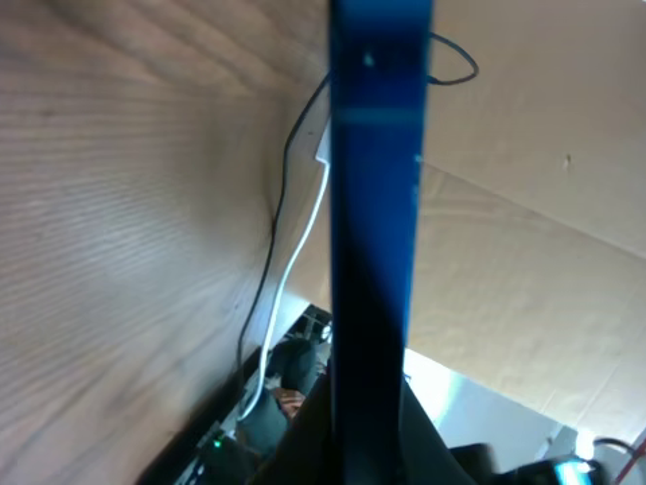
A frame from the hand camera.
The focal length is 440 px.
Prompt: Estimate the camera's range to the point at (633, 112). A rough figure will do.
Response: approx. 76 centimeters

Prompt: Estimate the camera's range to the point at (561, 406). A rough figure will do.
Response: approx. 92 centimeters

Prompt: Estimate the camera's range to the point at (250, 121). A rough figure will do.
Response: approx. 32 centimeters

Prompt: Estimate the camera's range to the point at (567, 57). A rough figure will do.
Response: approx. 78 centimeters

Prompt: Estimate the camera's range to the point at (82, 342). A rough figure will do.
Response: approx. 25 centimeters

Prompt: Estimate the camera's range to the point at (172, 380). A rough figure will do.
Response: approx. 41 centimeters

